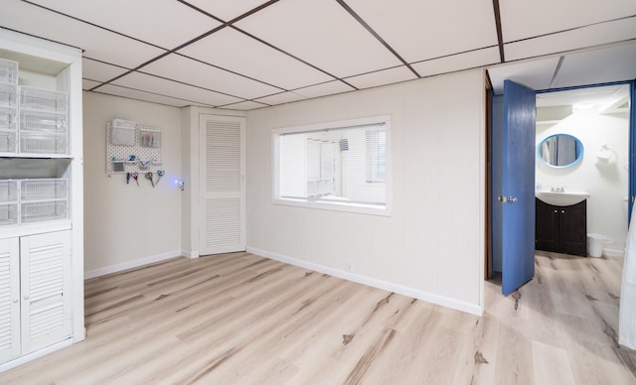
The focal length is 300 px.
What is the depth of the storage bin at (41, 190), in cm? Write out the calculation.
Opposite edges: (20, 190), (67, 188)
True size ≈ 34.1 cm
Size in pixels = √((67 − 20)² + (190 − 188)²) = 47 px
Depth = focal length × true size / size in pixels = 300 × 34.1 / 47 = 217.7 cm
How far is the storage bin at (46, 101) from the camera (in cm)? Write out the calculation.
Opposite edges: (18, 96), (68, 103)
True size ≈ 35.2 cm
Size in pixels = √((68 − 18)² + (103 − 96)²) = 50 px
Depth = focal length × true size / size in pixels = 300 × 35.2 / 50 = 211.2 cm
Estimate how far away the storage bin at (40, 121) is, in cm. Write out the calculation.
Opposite edges: (19, 120), (68, 123)
True size ≈ 35.0 cm
Size in pixels = √((68 − 19)² + (123 − 120)²) = 49 px
Depth = focal length × true size / size in pixels = 300 × 35.0 / 49 = 214.3 cm
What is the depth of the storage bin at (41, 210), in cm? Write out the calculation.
Opposite edges: (20, 213), (68, 209)
True size ≈ 35.5 cm
Size in pixels = √((68 − 20)² + (213 − 209)²) = 48 px
Depth = focal length × true size / size in pixels = 300 × 35.5 / 48 = 221.9 cm
